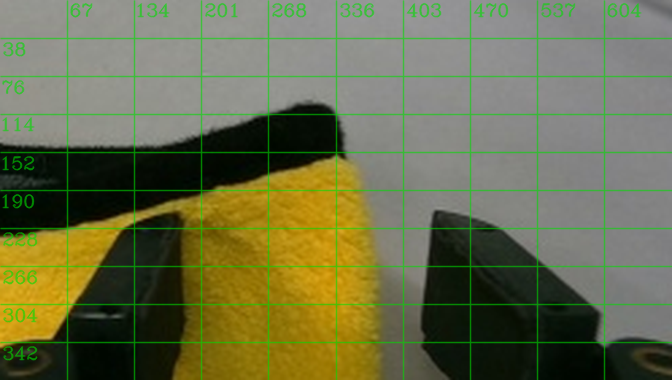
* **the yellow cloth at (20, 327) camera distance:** 9.1 cm
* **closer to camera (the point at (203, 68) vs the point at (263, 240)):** the point at (263, 240)
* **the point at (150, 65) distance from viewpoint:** 16.0 cm
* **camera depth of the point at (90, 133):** 15.0 cm
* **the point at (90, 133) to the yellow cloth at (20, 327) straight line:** 7.2 cm
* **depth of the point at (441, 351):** 9.4 cm
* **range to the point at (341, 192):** 8.8 cm
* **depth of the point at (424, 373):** 11.8 cm
